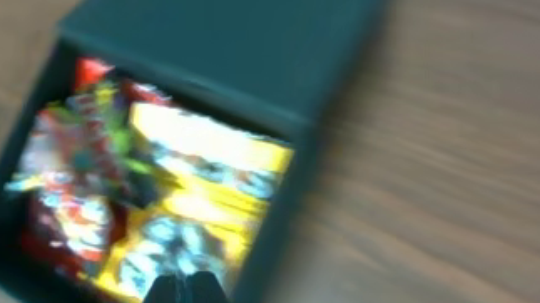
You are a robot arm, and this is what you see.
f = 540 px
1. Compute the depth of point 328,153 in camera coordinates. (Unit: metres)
0.405 metres
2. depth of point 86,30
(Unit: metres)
0.372 metres
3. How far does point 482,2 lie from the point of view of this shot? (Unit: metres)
0.406 metres
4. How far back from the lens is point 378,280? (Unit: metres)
0.382 metres
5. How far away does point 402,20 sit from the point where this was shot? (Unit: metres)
0.415 metres
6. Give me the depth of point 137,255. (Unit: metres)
0.362 metres
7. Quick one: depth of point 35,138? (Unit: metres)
0.381 metres
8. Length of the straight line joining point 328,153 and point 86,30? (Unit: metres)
0.196 metres
